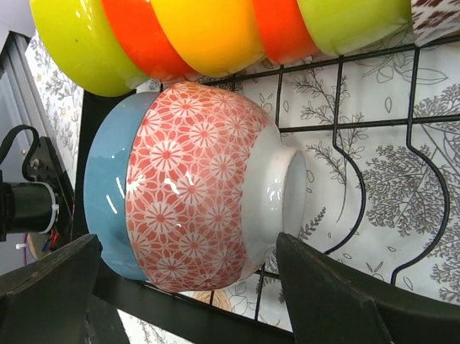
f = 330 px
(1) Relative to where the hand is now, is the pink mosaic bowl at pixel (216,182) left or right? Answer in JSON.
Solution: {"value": "right"}
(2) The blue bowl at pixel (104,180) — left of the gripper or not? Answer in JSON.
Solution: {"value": true}
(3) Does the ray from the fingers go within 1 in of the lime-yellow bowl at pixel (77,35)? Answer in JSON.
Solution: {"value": false}
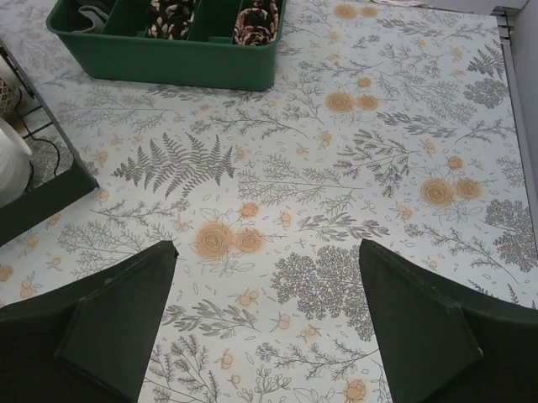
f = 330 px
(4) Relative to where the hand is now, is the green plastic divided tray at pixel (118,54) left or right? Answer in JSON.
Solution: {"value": "left"}
